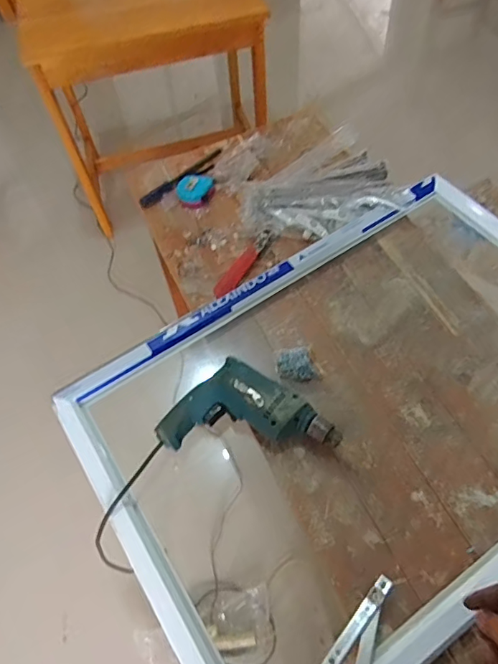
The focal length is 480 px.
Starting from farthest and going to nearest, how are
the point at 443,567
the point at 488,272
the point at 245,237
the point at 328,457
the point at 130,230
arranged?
the point at 130,230 > the point at 488,272 > the point at 245,237 > the point at 328,457 > the point at 443,567

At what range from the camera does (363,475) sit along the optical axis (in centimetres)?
71.2

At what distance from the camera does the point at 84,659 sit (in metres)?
1.23

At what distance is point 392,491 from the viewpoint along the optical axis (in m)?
0.70

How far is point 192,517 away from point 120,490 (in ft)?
2.40

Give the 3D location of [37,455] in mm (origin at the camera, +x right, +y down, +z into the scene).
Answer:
(-841, 492, 1924)

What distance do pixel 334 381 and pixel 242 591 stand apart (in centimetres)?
76.6

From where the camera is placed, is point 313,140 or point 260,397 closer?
point 260,397

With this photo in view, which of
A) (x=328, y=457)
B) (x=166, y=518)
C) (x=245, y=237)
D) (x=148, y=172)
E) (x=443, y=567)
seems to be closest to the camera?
(x=443, y=567)

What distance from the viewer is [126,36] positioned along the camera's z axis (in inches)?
50.96

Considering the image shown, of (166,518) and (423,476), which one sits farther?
(166,518)

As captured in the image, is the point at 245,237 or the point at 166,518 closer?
the point at 245,237

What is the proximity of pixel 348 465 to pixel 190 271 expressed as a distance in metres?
0.45

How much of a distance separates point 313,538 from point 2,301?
1.85 meters

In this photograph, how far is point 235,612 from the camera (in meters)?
1.19

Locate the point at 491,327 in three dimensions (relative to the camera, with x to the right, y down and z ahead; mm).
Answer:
(407, -8, 813)

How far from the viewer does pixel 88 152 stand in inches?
72.90

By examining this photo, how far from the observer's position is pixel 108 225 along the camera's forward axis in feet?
5.83

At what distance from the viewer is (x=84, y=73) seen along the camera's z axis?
52.84 inches

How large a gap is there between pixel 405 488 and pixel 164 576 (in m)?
0.35

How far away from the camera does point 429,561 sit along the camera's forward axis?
0.65m

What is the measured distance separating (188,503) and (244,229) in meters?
0.82

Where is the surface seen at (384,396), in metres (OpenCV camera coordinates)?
(0.214, 0.102, 0.766)
